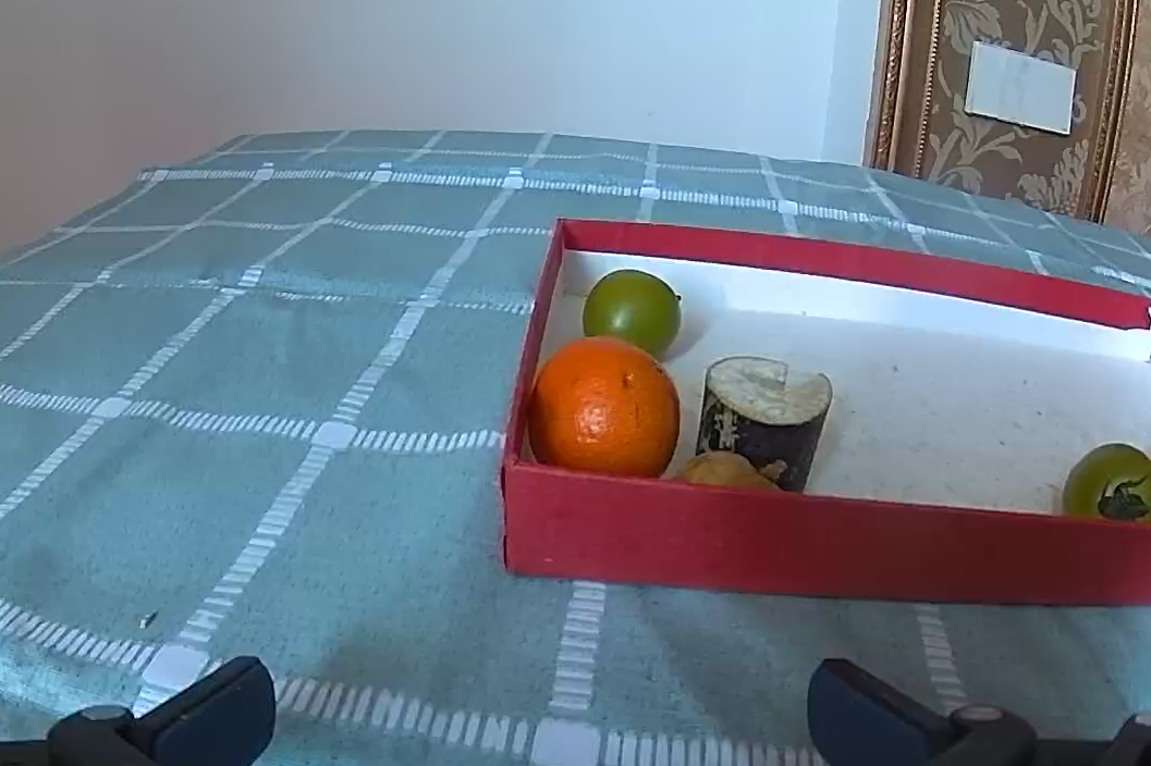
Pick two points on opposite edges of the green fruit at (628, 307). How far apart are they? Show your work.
Real size ~ 3.4 cm
Edges: (588, 295), (679, 323)
Size in pixels = sqrt((679 - 588)**2 + (323 - 295)**2) = 95 px
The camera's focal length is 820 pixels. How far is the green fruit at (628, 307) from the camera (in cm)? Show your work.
Distance = focal length * real size / size in pixels = 820 * 3.4 / 95 = 29.3 cm
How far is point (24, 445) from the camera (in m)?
0.240
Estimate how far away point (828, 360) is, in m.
0.301
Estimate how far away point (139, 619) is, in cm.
18.0
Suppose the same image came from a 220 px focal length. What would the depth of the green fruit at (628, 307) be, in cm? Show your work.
Distance = focal length * real size / size in pixels = 220 * 3.4 / 95 = 7.9 cm
